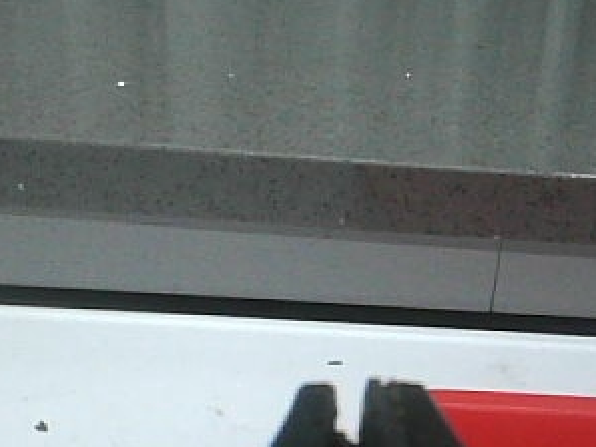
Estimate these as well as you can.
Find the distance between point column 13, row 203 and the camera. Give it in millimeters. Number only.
533
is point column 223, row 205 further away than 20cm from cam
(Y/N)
Y
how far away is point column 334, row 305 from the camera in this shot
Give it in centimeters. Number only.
56.7
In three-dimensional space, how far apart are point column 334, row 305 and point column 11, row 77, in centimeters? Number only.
24.4
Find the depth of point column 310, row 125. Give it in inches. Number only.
22.4
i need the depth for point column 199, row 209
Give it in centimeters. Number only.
52.7
